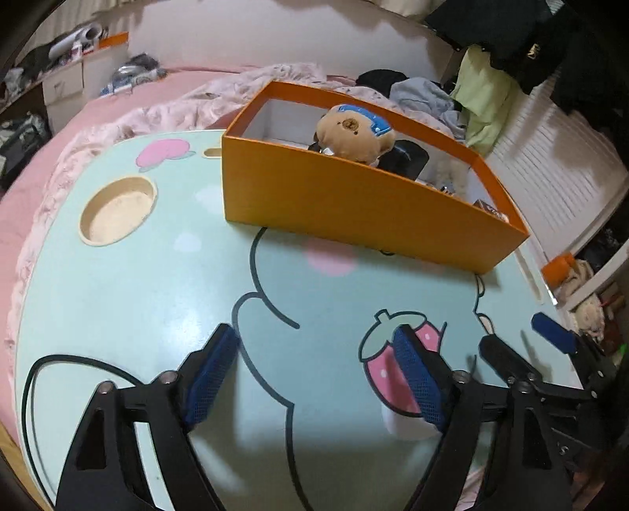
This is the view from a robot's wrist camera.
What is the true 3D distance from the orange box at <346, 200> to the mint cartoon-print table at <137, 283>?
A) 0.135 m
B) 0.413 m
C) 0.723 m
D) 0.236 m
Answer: A
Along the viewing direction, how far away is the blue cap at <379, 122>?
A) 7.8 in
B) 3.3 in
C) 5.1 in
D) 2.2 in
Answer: C
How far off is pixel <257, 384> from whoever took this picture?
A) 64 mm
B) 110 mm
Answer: B
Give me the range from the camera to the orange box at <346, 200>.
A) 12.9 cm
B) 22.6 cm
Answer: A
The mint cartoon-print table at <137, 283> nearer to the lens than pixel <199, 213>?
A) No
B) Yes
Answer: B
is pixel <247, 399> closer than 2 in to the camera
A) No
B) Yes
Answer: A
